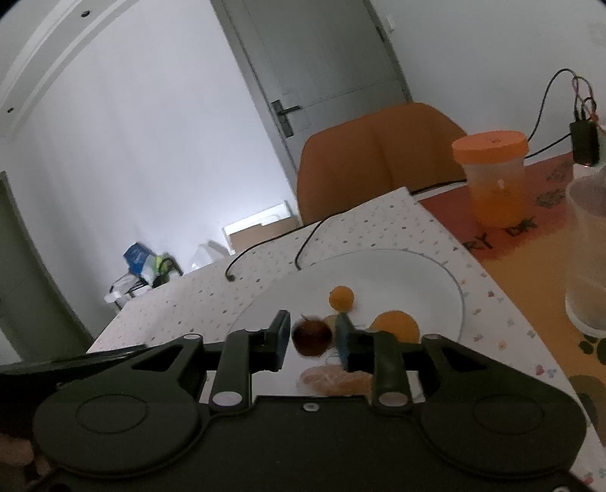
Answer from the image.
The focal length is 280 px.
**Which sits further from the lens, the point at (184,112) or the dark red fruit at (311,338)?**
The point at (184,112).

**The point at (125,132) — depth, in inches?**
59 inches.

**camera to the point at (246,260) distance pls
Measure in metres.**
0.50 metres.

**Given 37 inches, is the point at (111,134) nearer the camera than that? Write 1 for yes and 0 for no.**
0

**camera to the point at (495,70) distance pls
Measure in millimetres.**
616 millimetres.

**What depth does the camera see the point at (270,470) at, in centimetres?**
4 centimetres.

